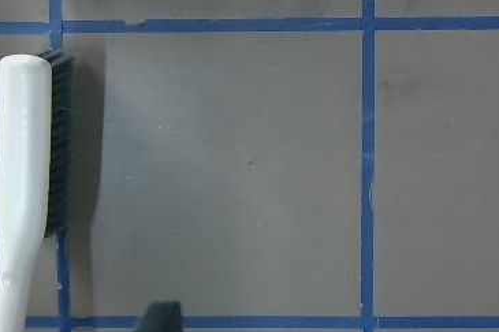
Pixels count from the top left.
For alignment with the white brush handle at [23, 74], how much vertical motion in the tool frame does the gripper need? In cm, please. Digits only. Count up as positive. 3.9
How far must I translate sideways so my jaws align with the white brush handle at [23, 74]? In cm, please. Digits only. Count right as positive. -22.3
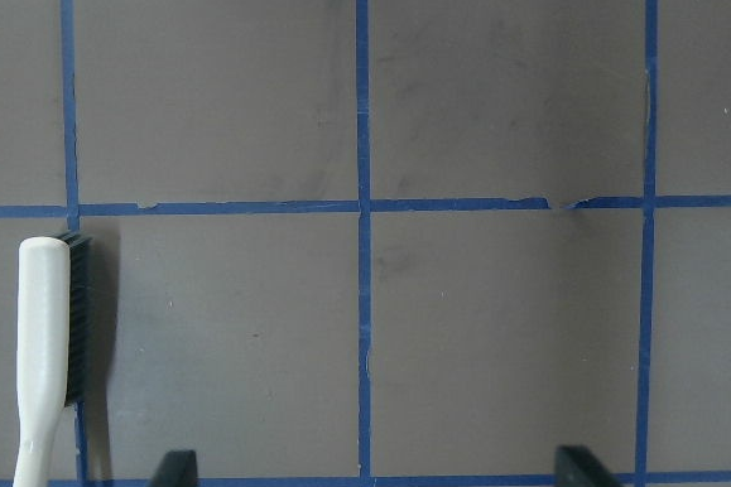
How far must I translate sideways so my jaws align with the white brush handle at [42, 356]? In cm, please. Digits only. Count right as positive. -23.1
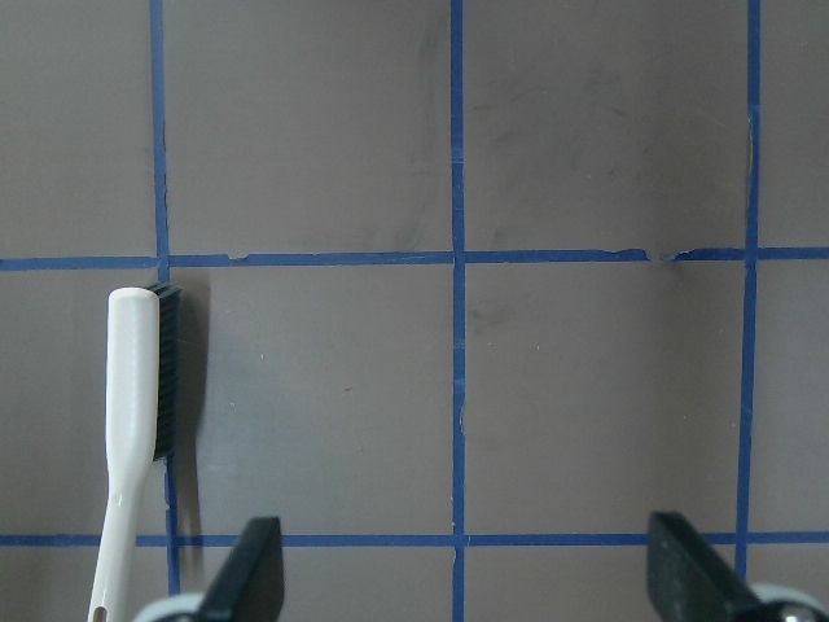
How far must I translate sideways so my jaws align with the white brush handle at [134, 307]? In cm, please. Digits only. Positive means right. -22.2
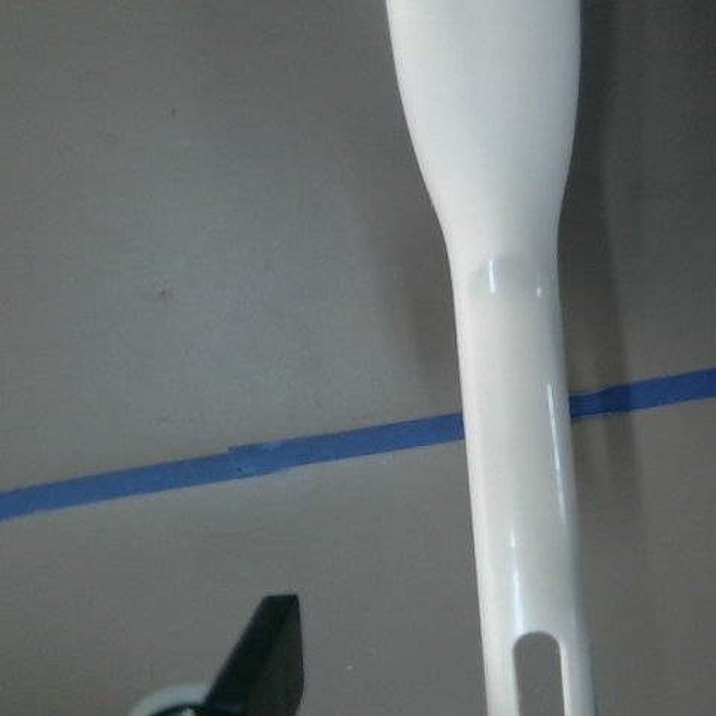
How far must I translate sideways so my jaws align with the white brush handle at [488, 67]? In cm, please. Digits only. Use signs: + is right. -0.6
